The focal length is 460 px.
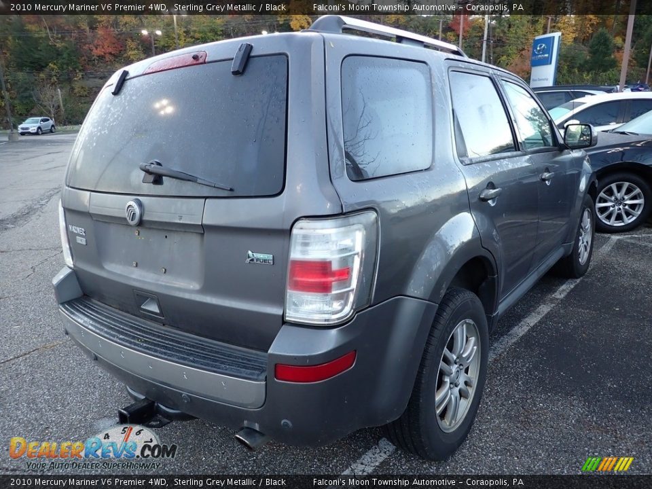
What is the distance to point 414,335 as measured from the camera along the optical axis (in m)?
1.80

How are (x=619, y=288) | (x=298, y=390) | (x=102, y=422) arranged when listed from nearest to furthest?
1. (x=298, y=390)
2. (x=102, y=422)
3. (x=619, y=288)

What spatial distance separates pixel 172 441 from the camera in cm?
240

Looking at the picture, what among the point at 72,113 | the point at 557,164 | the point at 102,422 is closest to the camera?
the point at 102,422

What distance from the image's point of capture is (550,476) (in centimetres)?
211

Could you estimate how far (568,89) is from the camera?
13141 mm

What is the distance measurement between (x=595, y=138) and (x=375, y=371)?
324cm

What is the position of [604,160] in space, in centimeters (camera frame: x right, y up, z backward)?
(363, 110, -598)

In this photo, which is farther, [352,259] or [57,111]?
[57,111]

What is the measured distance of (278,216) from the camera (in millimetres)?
1587

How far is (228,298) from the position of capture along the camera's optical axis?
5.74 ft

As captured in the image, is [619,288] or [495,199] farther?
[619,288]

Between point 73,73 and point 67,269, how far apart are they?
7031 centimetres

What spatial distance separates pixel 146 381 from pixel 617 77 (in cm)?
6220

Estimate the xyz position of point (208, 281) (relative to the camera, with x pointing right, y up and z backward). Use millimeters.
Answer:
(-462, -145, -1797)

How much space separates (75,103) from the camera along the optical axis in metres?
56.1

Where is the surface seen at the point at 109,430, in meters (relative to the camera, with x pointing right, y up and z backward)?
(-1.18, -1.01, -2.49)

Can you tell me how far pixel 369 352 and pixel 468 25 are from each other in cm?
5516

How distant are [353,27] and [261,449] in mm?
2072

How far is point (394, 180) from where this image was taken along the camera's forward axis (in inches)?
72.1

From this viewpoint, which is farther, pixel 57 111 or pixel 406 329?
pixel 57 111

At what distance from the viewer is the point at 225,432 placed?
2445 millimetres

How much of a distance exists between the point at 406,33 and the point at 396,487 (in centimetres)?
223
